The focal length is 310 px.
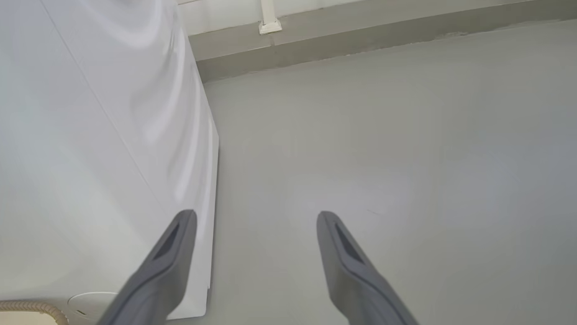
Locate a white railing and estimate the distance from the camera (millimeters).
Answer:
[268, 5], 1036 millimeters

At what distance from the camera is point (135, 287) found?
0.221 ft

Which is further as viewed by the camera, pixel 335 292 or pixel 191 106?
pixel 191 106

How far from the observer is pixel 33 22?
175 millimetres

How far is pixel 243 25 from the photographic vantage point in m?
1.152

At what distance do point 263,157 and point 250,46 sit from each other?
47.4 centimetres

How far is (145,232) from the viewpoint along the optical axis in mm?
274

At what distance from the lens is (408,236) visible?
0.514 m

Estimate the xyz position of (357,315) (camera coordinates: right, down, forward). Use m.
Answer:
(0.017, 0.039, 0.077)

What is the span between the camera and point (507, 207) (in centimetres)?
54.3

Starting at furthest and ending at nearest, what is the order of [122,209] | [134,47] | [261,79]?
1. [261,79]
2. [134,47]
3. [122,209]

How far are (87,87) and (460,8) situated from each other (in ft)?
3.687

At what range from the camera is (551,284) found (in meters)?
0.435

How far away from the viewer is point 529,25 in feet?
3.509

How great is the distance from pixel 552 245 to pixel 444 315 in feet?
0.696

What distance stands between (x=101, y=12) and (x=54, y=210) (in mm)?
180

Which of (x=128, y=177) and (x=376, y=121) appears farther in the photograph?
(x=376, y=121)

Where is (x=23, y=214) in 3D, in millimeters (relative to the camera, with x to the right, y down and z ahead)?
(-227, 43, 228)
